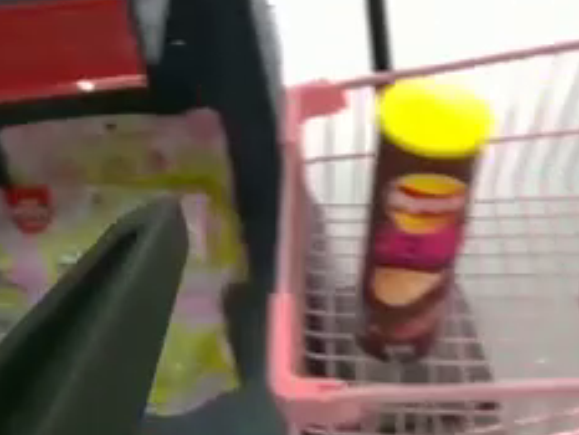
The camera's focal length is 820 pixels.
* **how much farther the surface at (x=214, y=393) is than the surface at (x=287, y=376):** 25.9cm.
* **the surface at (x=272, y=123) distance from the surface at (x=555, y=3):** 155.1cm.
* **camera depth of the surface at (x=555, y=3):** 203.5cm.
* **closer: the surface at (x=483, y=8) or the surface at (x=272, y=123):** The surface at (x=272, y=123).
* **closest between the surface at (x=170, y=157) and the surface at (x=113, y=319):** The surface at (x=113, y=319).
